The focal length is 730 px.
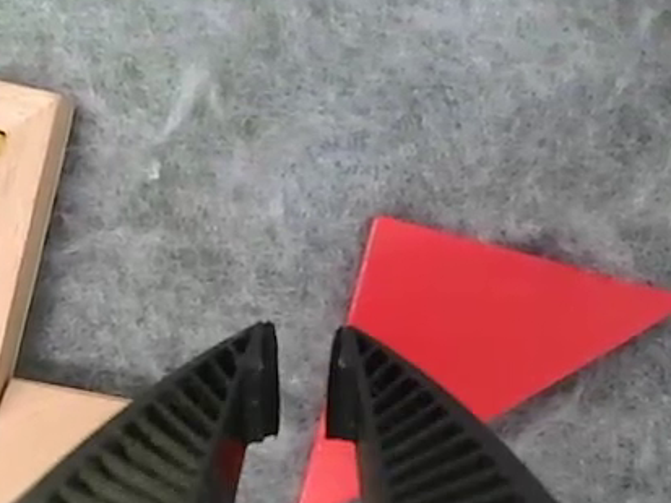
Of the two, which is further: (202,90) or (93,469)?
(202,90)

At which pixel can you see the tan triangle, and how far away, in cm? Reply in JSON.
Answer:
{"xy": [41, 442], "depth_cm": 15.4}

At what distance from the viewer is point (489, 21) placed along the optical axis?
0.164m

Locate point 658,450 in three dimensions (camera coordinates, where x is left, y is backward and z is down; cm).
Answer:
(-7.0, -16.0, 4.3)

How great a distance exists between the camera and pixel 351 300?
0.163m

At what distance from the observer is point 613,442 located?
0.526ft

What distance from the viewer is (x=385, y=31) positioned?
164mm

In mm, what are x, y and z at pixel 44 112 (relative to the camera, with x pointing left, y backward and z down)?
(62, -155, -30)

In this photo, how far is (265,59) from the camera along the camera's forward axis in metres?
0.164

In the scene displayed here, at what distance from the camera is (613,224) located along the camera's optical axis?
0.161 m

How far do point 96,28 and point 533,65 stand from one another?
0.099 metres

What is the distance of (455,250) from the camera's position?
15.5cm

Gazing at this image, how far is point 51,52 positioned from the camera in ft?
0.544

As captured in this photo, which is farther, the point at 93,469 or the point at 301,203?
the point at 301,203

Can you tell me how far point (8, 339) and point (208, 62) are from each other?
0.074 meters

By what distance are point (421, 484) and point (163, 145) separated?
10.3cm

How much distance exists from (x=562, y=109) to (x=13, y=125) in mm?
119

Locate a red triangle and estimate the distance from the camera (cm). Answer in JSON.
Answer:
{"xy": [480, 313], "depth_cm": 15.4}
